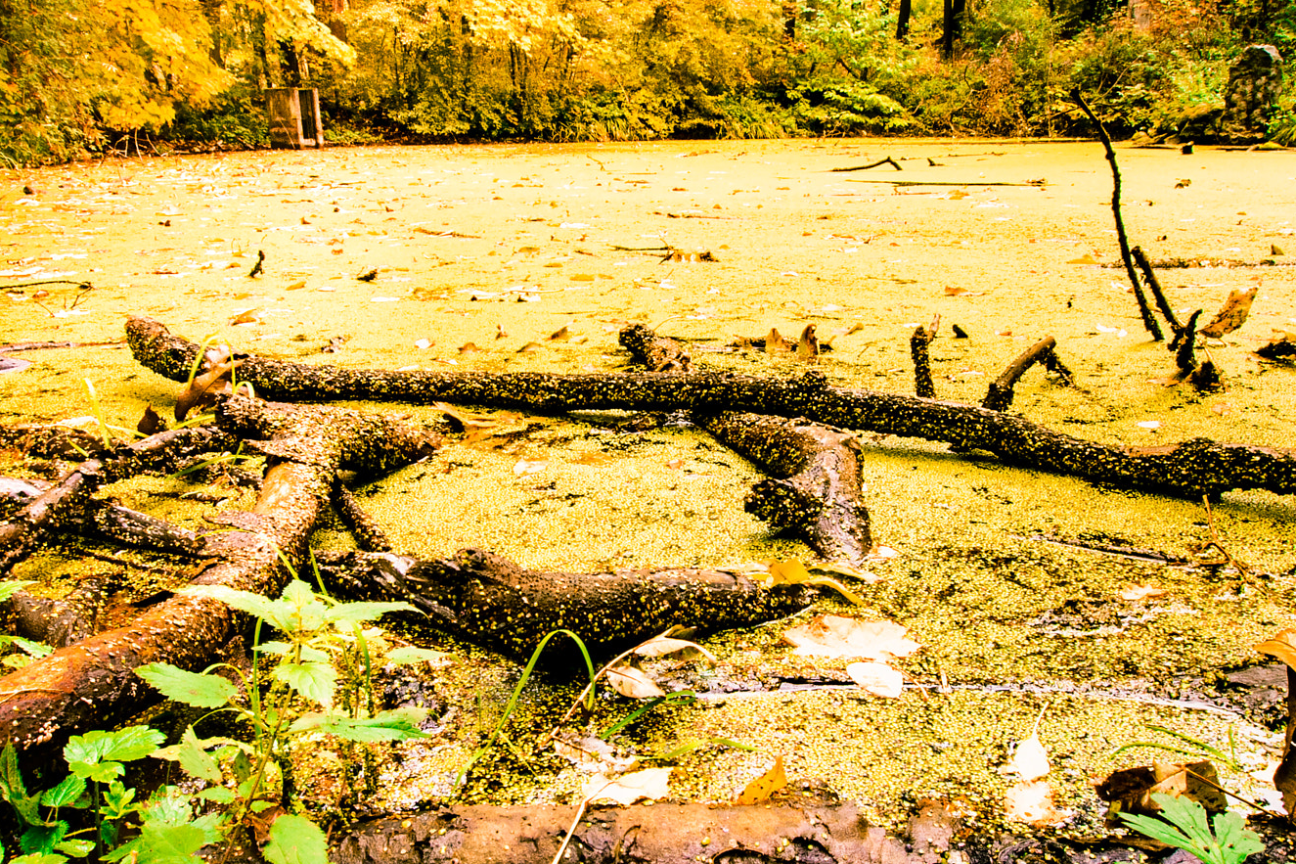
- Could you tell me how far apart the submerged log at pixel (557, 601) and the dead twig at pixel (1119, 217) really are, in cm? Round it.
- 103 cm
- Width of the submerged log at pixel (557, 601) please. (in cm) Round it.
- 9 cm
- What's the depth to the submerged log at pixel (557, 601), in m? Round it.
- 0.92 m
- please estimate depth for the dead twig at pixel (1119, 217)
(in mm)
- 1440 mm
